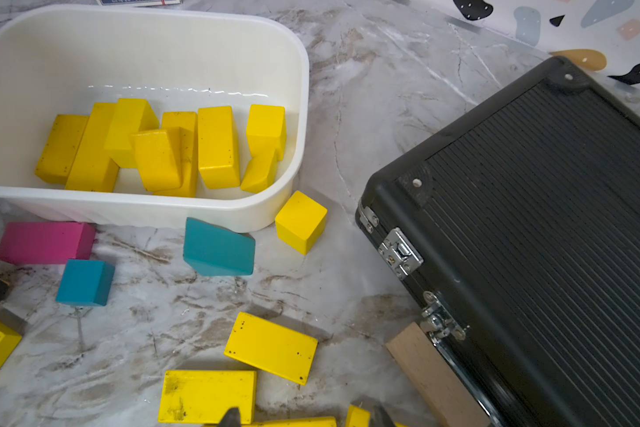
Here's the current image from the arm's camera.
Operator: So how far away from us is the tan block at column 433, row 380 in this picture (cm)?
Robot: 20.1 cm
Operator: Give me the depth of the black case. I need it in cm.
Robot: 18.4 cm
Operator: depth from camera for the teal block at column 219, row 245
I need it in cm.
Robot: 21.9 cm
